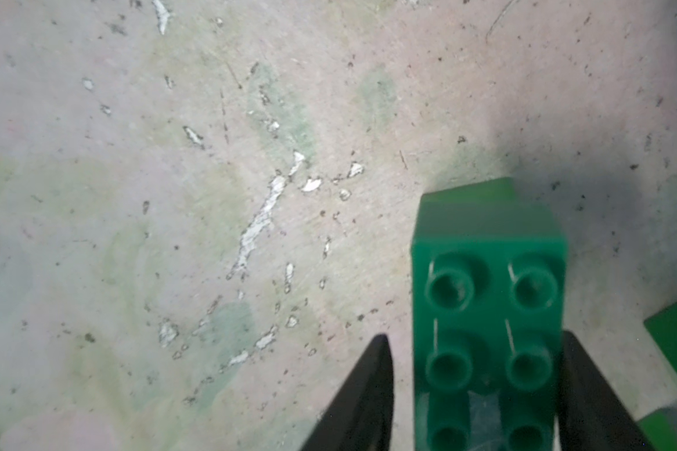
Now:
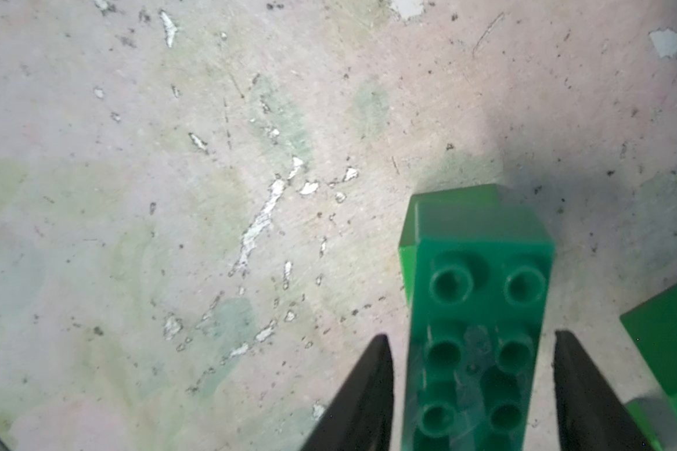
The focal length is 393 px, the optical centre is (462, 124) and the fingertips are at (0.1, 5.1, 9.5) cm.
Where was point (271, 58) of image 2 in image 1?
[270, 45]
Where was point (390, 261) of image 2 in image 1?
[398, 263]
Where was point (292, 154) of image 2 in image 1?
[293, 148]
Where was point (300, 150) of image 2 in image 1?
[302, 144]
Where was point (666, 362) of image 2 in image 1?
out of view
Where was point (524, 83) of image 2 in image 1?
[541, 70]
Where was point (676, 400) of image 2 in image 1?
out of view
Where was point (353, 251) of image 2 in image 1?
[358, 252]
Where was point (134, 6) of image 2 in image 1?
out of view
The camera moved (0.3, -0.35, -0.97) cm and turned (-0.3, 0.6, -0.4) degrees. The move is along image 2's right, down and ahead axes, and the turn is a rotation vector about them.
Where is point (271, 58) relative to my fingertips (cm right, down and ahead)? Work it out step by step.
In image 1: (270, 45)
Lens distortion: small
Corrected for the turn = (270, 45) rotated by (0.3, -0.6, 0.4) degrees = (265, 41)
Disparity in y = 41 - 58 = -17 px
Pixels from centre = 41 - 124 = -83 px
Depth = (focal length × move down - pixels from centre × move ahead) / disparity = (393 × (-0.35) - (-83) × (-0.97)) / (-17) = (-137.55 - 80.51) / (-17) = -218.06 / (-17) = 12.8 cm
Right of the camera ≈ -6.3 cm
Down from the camera ≈ -2.0 cm
From the fingertips = (right, down, depth) - fingertips = (-6.3, -2.0, 12.8) - (0.1, 5.1, 9.5) = (-6.4, -7.1, 3.3) cm
Between the fingers? no
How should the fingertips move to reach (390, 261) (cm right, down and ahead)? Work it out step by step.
In image 1: (398, 263)
Lens distortion: small
Corrected for the turn = (398, 263) rotated by (0.3, -0.6, 0.4) degrees = (393, 260)
Disparity in x = 393 - 390 = 3 px, too small to triangulate
Estimated depth ≈ 15.3 cm
Right of the camera ≈ -2.8 cm
Down from the camera ≈ 5.0 cm
From the fingertips = (right, down, depth) - fingertips = (-2.8, 5.0, 15.3) - (0.1, 5.1, 9.5) = (-2.9, -0.1, 5.8) cm
Between the fingers? no
